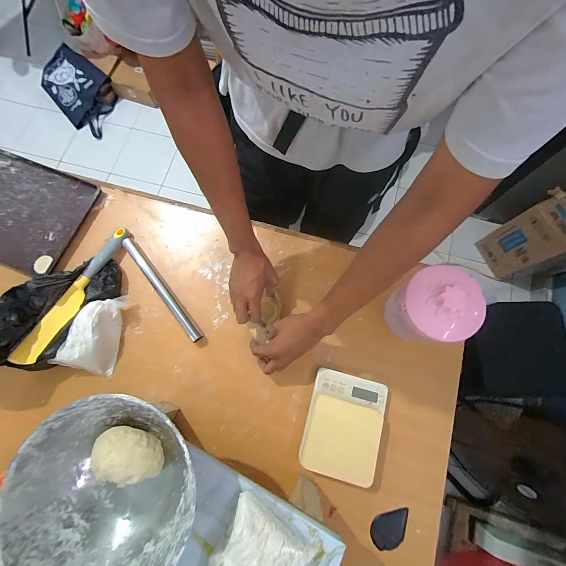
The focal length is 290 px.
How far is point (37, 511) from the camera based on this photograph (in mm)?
345

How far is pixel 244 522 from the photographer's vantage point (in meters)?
0.358

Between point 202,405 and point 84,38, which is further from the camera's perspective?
point 84,38

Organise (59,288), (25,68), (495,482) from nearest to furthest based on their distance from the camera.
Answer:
(59,288)
(495,482)
(25,68)

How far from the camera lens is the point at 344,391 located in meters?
0.537

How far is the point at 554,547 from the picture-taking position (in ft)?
3.205

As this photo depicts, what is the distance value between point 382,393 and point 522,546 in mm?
1042

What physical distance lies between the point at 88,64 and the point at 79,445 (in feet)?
6.582

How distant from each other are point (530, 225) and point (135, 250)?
1339 millimetres

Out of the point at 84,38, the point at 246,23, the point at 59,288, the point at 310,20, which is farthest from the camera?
the point at 84,38

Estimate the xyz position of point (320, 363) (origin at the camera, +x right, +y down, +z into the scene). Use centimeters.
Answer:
(7.5, 15.9, 56.9)

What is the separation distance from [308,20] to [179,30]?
13.0 centimetres

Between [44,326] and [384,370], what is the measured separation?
26.33 inches

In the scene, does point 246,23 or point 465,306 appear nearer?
point 246,23

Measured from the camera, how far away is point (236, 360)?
577 millimetres

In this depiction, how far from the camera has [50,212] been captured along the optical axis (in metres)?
0.646

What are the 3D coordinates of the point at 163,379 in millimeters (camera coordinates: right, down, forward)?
(-236, 191, 564)

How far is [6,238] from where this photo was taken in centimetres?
64.5

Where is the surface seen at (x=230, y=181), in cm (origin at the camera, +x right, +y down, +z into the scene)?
(-7.8, -15.1, 42.5)

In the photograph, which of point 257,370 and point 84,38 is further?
point 84,38

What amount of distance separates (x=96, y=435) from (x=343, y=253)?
526 millimetres

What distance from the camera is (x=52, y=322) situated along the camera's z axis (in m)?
0.549

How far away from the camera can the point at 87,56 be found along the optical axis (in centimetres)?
157.4
